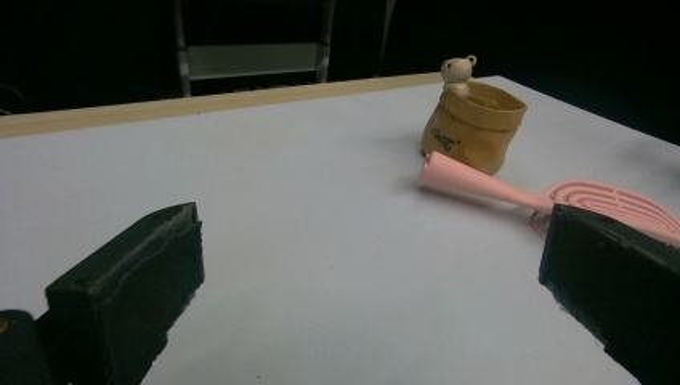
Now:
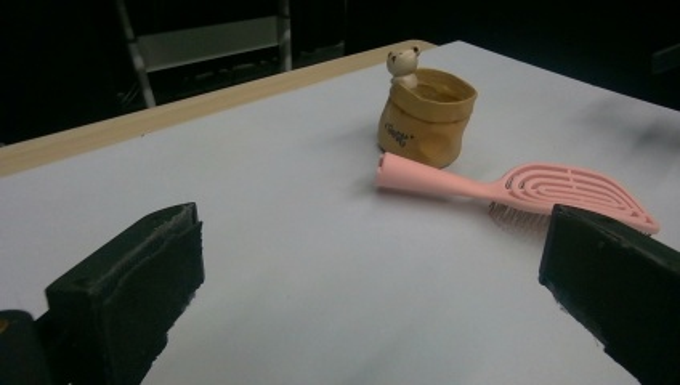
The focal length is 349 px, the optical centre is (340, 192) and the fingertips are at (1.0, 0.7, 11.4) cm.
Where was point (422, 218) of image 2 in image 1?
[463, 220]
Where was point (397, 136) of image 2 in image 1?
[442, 141]
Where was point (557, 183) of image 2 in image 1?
[602, 200]
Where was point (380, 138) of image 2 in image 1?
[424, 145]
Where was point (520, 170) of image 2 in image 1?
[564, 185]
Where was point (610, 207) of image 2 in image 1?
[657, 227]
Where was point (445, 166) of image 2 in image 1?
[488, 174]
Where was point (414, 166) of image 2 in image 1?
[461, 167]
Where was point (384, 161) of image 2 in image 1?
[431, 158]
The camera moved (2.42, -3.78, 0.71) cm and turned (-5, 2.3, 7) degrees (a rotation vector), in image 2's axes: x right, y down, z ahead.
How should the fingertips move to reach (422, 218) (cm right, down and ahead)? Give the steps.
Same point in image 1: (463, 220)
Lens distortion: small
Corrected for the turn = (463, 220) rotated by (5, -2.3, -7) degrees = (448, 175)
Parallax in y = 175 - 218 = -43 px
Pixels from centre = 175 - 192 = -17 px
Depth = (focal length · move down - pixels from centre · move ahead) / parallax = (349 · (-3.78) - (-17) · 0.71) / (-43) = (-1319.22 - (-12.07)) / (-43) = -1307.15 / (-43) = 30.4 cm
Right of the camera = (x - centre x) · depth / focal length = (422 - 340) · 30.4 / 349 = 7.1 cm
Down from the camera = (y - centre y) · depth / focal length = (218 - 192) · 30.4 / 349 = 2.3 cm
From the fingertips = (right, down, depth) - fingertips = (7.1, 2.3, 30.4) - (1.0, 0.7, 11.4) = (6.1, 1.6, 19.0) cm
Is that point where the fingertips would close? no
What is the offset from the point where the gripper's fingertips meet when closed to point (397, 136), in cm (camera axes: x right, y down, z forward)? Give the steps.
Same point in image 1: (442, 141)
Lens distortion: small
Corrected for the turn = (442, 141) rotated by (5, -2.3, -7) degrees = (420, 99)
Parallax in y = 99 - 136 = -37 px
Pixels from centre = 99 - 192 = -93 px
Depth = (focal length · move down - pixels from centre · move ahead) / parallax = (349 · (-3.78) - (-93) · 0.71) / (-37) = (-1319.22 - (-66.03)) / (-37) = -1253.19 / (-37) = 33.9 cm
Right of the camera = (x - centre x) · depth / focal length = (397 - 340) · 33.9 / 349 = 5.5 cm
Down from the camera = (y - centre y) · depth / focal length = (136 - 192) · 33.9 / 349 = -5.4 cm
From the fingertips = (right, down, depth) - fingertips = (5.5, -5.4, 33.9) - (1.0, 0.7, 11.4) = (4.5, -6.1, 22.5) cm
Is that point where the fingertips would close? no
